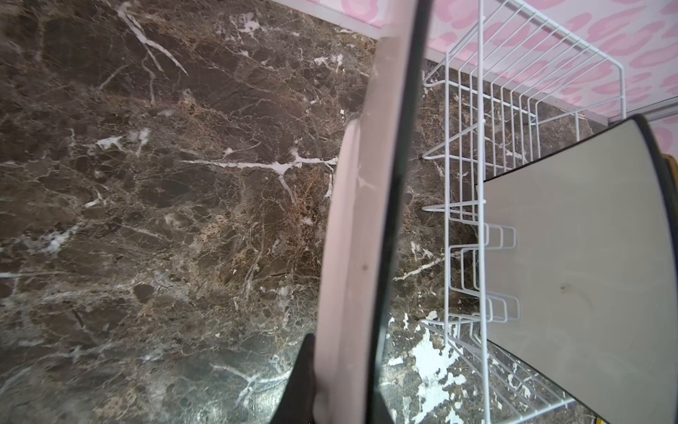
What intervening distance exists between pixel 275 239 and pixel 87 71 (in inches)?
9.08

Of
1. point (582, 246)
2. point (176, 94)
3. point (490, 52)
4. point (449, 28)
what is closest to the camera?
point (582, 246)

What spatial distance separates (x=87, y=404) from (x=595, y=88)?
3.116 feet

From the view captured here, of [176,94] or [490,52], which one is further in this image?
[490,52]

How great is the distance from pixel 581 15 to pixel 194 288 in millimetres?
632

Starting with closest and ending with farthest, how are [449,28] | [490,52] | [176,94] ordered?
[176,94] → [449,28] → [490,52]

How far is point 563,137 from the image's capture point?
0.521 m

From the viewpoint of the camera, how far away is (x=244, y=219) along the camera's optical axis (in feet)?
0.861

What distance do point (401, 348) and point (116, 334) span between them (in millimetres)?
320

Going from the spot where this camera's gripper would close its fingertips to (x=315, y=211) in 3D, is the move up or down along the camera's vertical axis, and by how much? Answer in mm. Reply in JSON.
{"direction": "up", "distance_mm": 50}

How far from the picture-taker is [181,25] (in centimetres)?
25.6

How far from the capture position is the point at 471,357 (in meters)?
0.373

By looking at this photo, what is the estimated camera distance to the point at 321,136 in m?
0.306

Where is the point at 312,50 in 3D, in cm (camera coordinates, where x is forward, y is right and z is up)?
(31.2, -2.3, 19.8)

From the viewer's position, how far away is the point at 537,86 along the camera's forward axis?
1.645 ft

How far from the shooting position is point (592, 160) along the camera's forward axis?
199 mm

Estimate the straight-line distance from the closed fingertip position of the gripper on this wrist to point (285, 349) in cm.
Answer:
20.4

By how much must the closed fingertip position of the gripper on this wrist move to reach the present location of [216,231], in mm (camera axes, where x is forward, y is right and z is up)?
(157, -119, 31)

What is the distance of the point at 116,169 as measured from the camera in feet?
0.739

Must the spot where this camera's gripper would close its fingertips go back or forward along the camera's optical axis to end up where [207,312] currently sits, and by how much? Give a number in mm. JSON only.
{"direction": "forward", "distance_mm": 149}

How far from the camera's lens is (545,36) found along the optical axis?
0.389 m

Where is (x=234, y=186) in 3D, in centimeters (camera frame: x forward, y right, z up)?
(26.2, -10.5, 2.6)

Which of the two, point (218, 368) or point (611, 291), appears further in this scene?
point (218, 368)

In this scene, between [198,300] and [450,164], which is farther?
[450,164]

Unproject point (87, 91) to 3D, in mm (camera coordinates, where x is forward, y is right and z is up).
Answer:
(222, -227, 105)

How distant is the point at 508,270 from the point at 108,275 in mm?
439

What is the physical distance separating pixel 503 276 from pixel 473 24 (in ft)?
1.175
